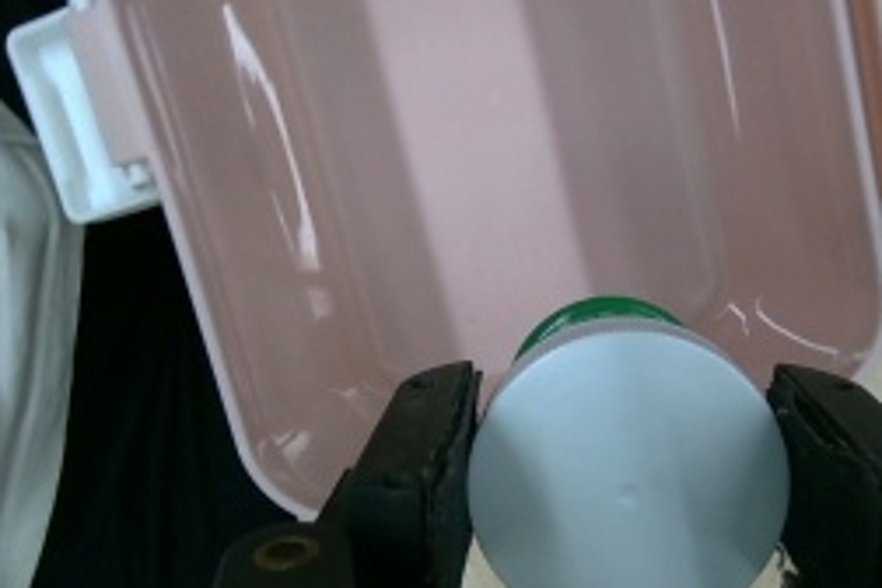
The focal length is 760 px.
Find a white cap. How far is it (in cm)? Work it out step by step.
Pixel: (631, 456)
Edges: (470, 477), (785, 477)
Size in pixels = 785 - 470 = 315 px
Real size ≈ 3.3 cm
Depth = focal length × real size / size in pixels = 760 × 3.3 / 315 = 8.0 cm
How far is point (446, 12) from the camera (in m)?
0.281
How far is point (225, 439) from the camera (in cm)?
37.3
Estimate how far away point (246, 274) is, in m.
0.191
